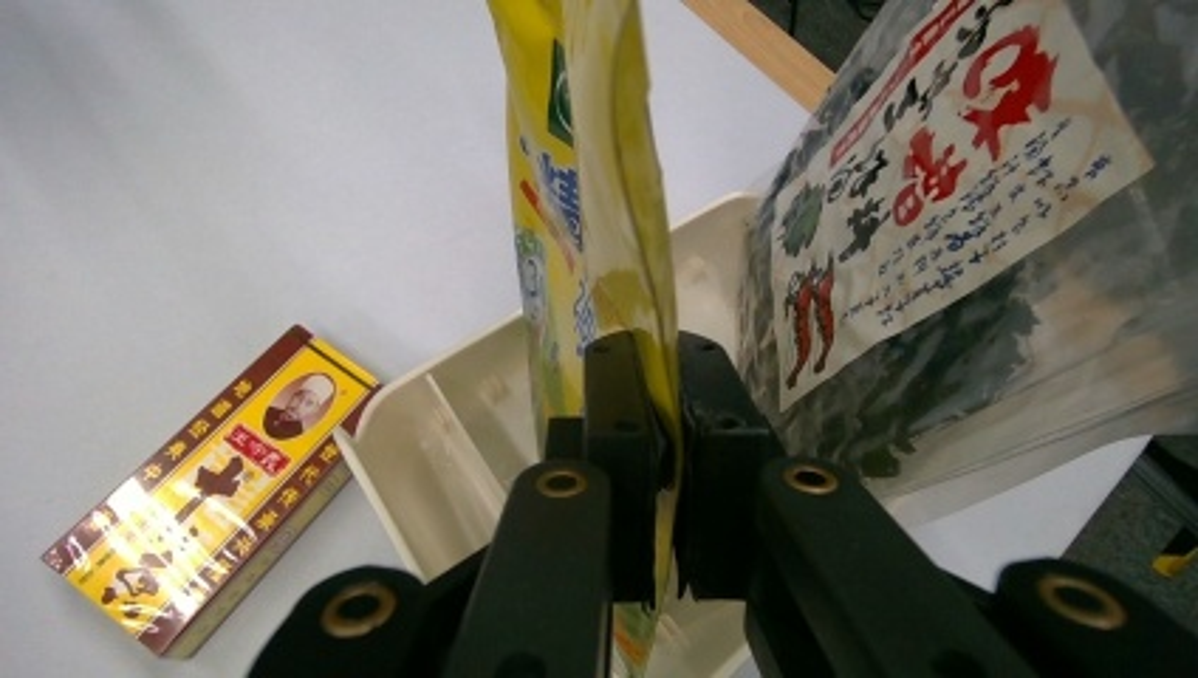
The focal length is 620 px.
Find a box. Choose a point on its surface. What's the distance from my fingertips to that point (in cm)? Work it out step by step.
Where the fingertips would meet: at (646, 375), depth ≈ 11.2 cm
Box: at (168, 552), depth ≈ 22.2 cm
Forward = object depth - fingertip depth = 22.2 - 11.2 = 11.0 cm
Right of the fingertips ≈ -16.5 cm
Down from the fingertips ≈ 7.1 cm
Distance = √(forward² + right² + down²) = √(11.0² + (-16.5)² + 7.1²) = 21.1 cm
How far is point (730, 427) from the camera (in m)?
0.08
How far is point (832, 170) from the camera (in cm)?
21.3
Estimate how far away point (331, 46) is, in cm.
38.2
